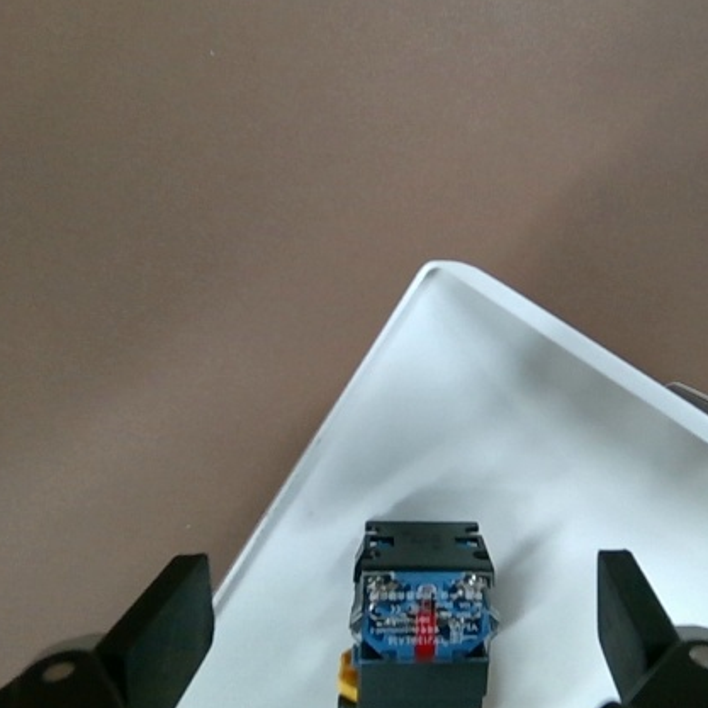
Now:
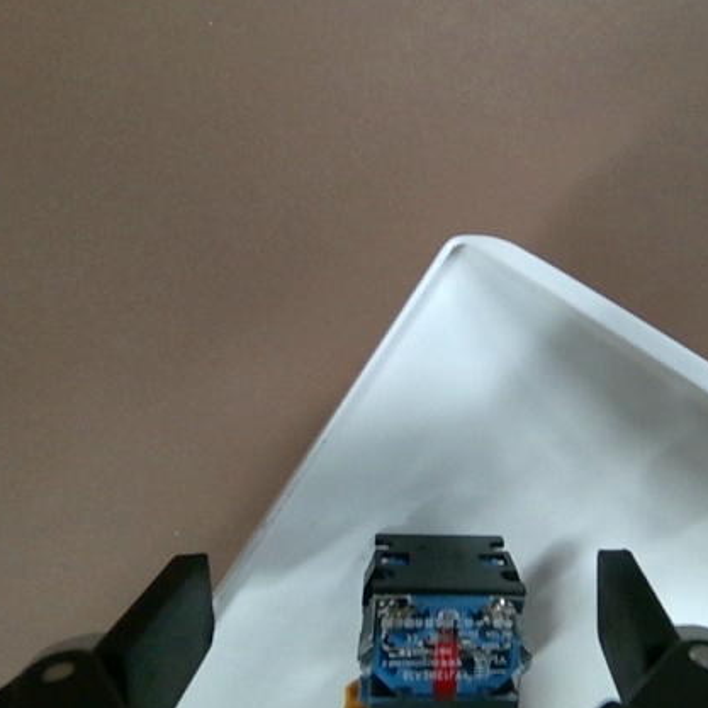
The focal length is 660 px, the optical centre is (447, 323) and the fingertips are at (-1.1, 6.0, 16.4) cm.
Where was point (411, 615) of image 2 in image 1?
[394, 589]
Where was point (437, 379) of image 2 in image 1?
[418, 385]
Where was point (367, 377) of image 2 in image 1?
[354, 386]
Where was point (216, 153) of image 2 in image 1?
[219, 173]
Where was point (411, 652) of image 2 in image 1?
[395, 621]
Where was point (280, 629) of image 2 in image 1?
[283, 606]
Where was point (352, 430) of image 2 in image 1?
[343, 430]
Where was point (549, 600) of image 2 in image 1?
[521, 578]
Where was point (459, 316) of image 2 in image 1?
[437, 330]
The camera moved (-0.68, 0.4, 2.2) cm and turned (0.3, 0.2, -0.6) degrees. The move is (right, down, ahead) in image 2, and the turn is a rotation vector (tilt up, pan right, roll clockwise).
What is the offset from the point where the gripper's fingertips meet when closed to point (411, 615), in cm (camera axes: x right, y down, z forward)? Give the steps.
In image 1: (394, 589)
Lens distortion: small
With the camera's turn undone = (394, 589) rotated by (-0.3, -0.2, 0.6) degrees = (389, 593)
Disparity in x = 389 - 411 = -22 px
Pixels from centre = 389 - 447 = -58 px
Depth = (focal length * move right - pixels from centre * move ahead) / disparity = (660 * (-0.68) - (-58) * 2.2) / (-22) = (-448.8 - (-127.6)) / (-22) = -321.2 / (-22) = 14.6 cm
Right of the camera = (x - centre x) * depth / focal length = (411 - 447) * 14.6 / 660 = -0.8 cm
Down from the camera = (y - centre y) * depth / focal length = (615 - 323) * 14.6 / 660 = 6.5 cm
From the fingertips = (right, down, depth) - fingertips = (-0.8, 6.5, 14.6) - (-1.1, 6.0, 16.4) = (0.3, 0.5, -1.8) cm
Would the fingertips close on that exact spot? yes
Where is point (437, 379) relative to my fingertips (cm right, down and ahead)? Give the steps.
In image 1: (418, 385)
Lens distortion: small
With the camera's turn undone = (418, 385) rotated by (-0.3, -0.2, 0.6) degrees = (415, 388)
Disparity in x = 415 - 437 = -22 px
Pixels from centre = 415 - 447 = -32 px
Depth = (focal length * move right - pixels from centre * move ahead) / disparity = (660 * (-0.68) - (-32) * 2.2) / (-22) = (-448.8 - (-70.4)) / (-22) = -378.4 / (-22) = 17.2 cm
Right of the camera = (x - centre x) * depth / focal length = (437 - 447) * 17.2 / 660 = -0.3 cm
Down from the camera = (y - centre y) * depth / focal length = (379 - 323) * 17.2 / 660 = 1.5 cm
From the fingertips = (right, down, depth) - fingertips = (-0.3, 1.5, 17.2) - (-1.1, 6.0, 16.4) = (0.8, -4.5, 0.8) cm
Would the fingertips close on that exact spot? no
